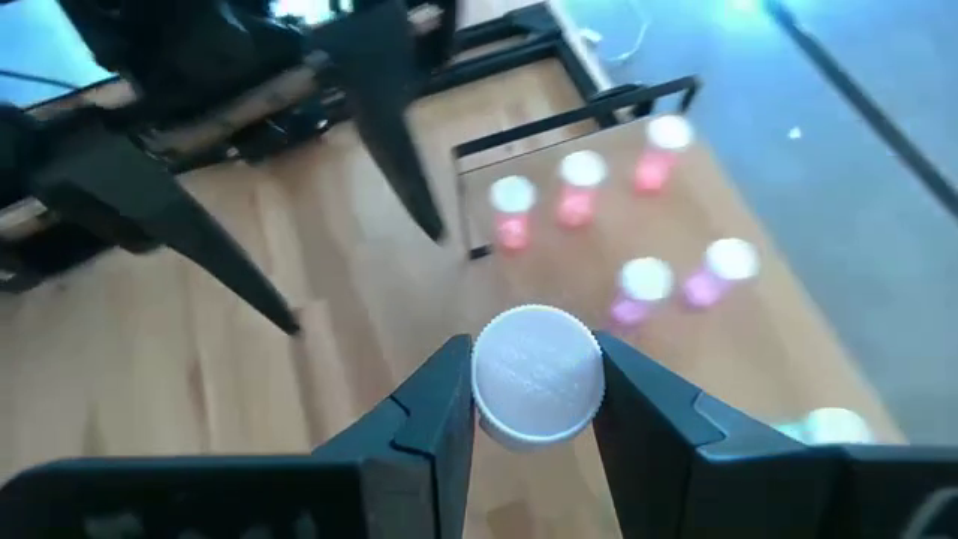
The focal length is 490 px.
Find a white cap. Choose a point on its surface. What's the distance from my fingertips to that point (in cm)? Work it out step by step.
Where the fingertips would meet: at (535, 352), depth ~ 10.9 cm
White cap: at (539, 376), depth ~ 9.2 cm
Ahead = object depth - fingertip depth = 9.2 - 10.9 = -1.7 cm
Right of the fingertips ~ -0.1 cm
Down from the fingertips ~ 0.2 cm
Distance = sqrt(ahead**2 + right**2 + down**2) = sqrt((-1.7)**2 + (-0.1)**2 + 0.2**2) = 1.7 cm
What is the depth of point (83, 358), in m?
0.488
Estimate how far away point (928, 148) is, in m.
1.556
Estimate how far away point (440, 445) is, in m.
0.064
